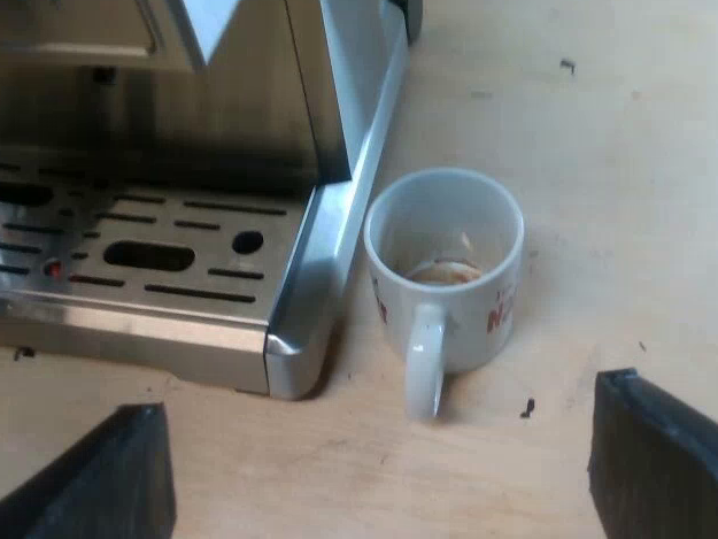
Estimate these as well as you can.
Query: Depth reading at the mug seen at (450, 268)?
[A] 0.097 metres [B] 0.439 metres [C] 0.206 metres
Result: B
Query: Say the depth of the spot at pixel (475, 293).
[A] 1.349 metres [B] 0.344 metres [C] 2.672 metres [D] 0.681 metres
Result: B
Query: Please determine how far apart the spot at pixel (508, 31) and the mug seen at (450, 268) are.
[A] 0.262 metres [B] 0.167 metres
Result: A
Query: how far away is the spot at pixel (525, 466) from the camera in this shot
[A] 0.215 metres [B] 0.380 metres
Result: B
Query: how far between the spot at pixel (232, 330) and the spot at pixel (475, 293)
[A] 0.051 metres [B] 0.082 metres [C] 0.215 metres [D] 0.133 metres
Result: D
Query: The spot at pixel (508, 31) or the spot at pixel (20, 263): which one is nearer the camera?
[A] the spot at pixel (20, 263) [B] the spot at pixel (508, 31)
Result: A
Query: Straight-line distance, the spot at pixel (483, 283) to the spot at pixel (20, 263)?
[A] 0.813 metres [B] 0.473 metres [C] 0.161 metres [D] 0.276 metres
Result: D
